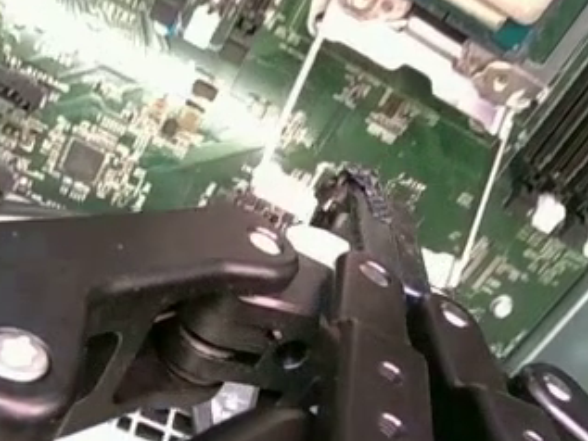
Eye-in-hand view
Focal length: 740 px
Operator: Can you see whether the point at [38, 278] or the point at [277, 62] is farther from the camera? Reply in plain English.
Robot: Between the point at [38, 278] and the point at [277, 62], the greater distance from the camera belongs to the point at [277, 62].
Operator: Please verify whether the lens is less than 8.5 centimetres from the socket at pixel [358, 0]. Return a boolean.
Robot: false
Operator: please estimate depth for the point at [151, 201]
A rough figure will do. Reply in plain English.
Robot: Measured from the camera, the point at [151, 201] is 24 centimetres away.
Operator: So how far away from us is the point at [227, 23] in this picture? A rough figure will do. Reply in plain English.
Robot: The point at [227, 23] appears at a camera distance of 20 centimetres.
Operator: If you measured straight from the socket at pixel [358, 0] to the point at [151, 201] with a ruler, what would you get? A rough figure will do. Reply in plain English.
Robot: The segment joining the socket at pixel [358, 0] and the point at [151, 201] has a length of 9 centimetres.
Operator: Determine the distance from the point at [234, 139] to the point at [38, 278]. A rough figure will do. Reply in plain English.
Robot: The distance separating the point at [234, 139] and the point at [38, 278] is roughly 15 centimetres.
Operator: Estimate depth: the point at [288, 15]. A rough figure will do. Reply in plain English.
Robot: In this image, the depth of the point at [288, 15] is roughly 21 centimetres.
